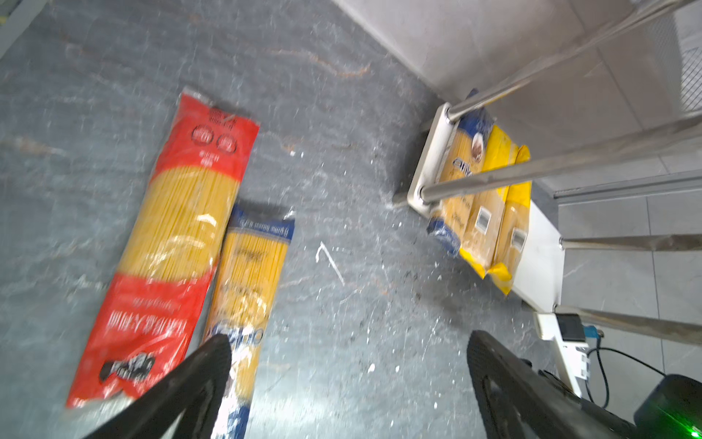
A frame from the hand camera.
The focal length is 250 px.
Q1. Find which of pixel (223,181) and pixel (419,415) lies farther from the camera.
A1. pixel (419,415)

Q2. Find which of pixel (243,288) and pixel (508,44) lies farther from the camera.
A2. pixel (508,44)

Q3. Find which of pixel (83,367) and pixel (458,151) lies farther from the camera.
A3. pixel (458,151)

Q4. Please tell me the depth of pixel (257,342) as seen from the camera. Use millimetres. No need to be exact.
A4. 271

